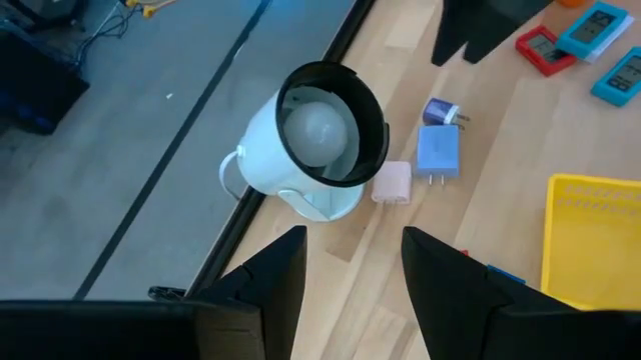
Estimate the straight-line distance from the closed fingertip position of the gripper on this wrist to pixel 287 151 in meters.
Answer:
0.155

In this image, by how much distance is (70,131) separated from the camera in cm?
211.7

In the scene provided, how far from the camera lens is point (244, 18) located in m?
2.022

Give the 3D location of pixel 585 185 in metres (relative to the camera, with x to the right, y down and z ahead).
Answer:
(0.231, 0.002, 0.283)

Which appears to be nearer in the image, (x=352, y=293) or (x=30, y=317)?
(x=30, y=317)

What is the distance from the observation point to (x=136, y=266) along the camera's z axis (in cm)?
153.0

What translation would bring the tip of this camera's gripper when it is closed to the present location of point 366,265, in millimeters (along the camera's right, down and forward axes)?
(38, 74, 257)

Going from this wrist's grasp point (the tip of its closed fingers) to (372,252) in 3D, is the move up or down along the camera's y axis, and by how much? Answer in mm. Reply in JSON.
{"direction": "down", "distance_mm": 60}

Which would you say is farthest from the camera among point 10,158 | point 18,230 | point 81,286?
point 10,158

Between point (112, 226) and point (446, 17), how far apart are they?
187.8 centimetres

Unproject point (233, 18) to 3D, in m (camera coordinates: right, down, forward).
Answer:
(-0.572, -1.052, 2.053)

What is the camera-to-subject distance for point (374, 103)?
0.298 m

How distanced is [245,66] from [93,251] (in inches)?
50.14

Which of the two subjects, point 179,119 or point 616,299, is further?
point 179,119

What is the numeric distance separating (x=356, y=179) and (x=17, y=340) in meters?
0.245

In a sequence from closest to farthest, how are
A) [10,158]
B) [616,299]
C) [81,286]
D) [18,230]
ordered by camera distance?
[616,299]
[81,286]
[18,230]
[10,158]

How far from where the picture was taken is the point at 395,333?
13.02 inches

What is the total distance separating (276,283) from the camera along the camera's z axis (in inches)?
2.60

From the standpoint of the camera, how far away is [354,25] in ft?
1.650

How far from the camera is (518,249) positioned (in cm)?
32.6

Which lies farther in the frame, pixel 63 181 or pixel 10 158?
pixel 10 158

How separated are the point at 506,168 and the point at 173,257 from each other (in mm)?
1480

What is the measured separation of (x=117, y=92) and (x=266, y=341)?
253.9 centimetres

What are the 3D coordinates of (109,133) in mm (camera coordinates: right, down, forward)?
(-1320, -307, 1982)

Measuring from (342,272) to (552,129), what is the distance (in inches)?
11.28

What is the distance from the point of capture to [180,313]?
3.5 cm

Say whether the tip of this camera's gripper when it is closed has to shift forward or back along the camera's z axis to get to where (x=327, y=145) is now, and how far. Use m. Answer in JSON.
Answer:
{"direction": "forward", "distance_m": 0.177}
